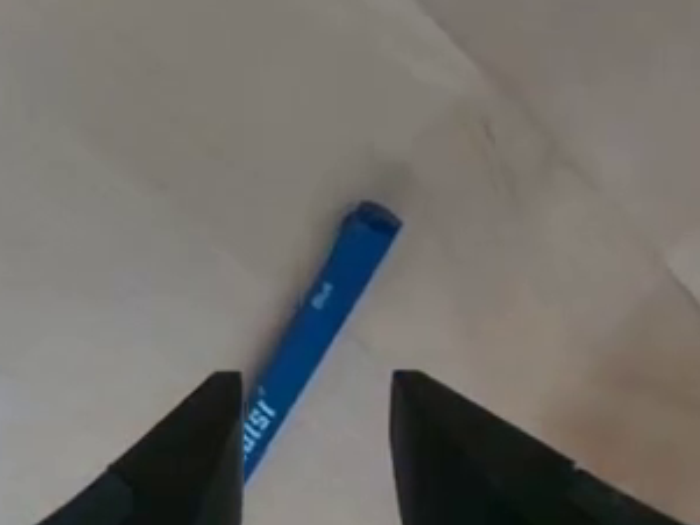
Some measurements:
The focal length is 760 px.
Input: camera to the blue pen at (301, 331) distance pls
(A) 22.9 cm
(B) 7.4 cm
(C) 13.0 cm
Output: C
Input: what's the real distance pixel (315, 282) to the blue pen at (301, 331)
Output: 0.9 cm.
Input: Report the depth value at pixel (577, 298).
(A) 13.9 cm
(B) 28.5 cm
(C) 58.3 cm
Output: A
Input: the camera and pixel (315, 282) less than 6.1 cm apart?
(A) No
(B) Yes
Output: A
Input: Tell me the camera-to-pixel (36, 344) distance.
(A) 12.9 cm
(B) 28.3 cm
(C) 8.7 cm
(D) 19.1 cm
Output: A
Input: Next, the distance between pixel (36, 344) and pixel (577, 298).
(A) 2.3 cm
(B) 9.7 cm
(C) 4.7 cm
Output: B
